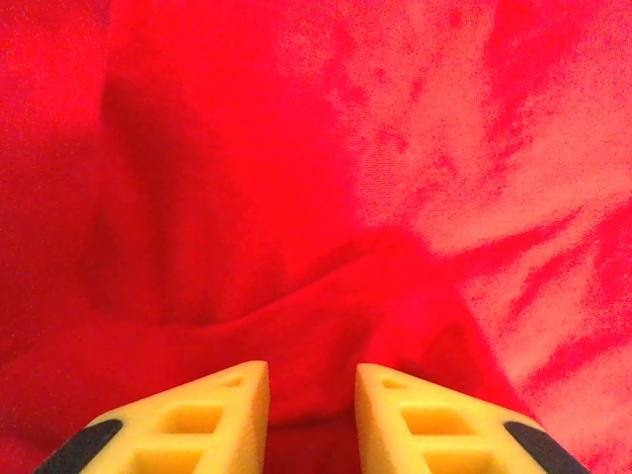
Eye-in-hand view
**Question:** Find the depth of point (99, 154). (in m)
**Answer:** about 0.118 meters

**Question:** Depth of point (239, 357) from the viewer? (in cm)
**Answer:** about 11.3 centimeters

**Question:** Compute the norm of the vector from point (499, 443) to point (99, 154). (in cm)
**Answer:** about 12.4 centimeters

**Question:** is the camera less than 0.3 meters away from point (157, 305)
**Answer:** yes

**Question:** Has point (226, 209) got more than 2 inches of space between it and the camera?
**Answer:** yes

